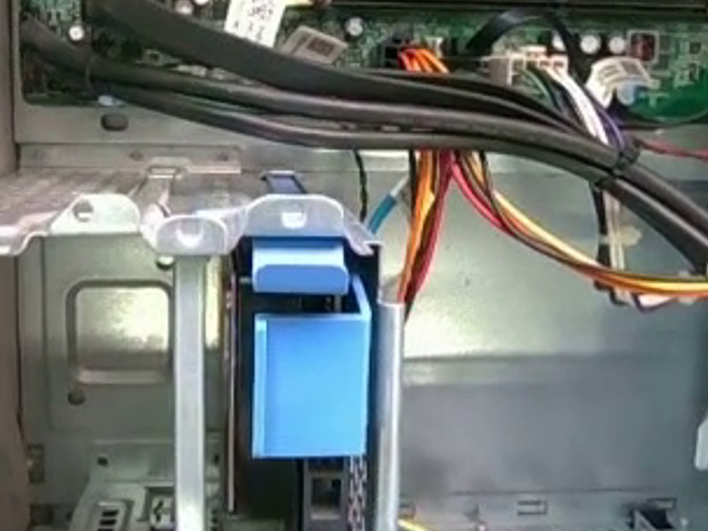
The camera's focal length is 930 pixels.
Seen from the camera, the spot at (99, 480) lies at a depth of 32.3 centimeters.
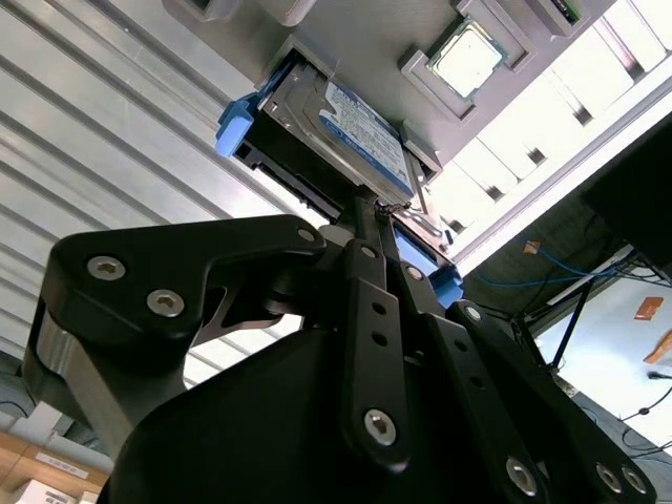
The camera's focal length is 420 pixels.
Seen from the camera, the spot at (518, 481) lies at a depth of 6.2 centimeters.
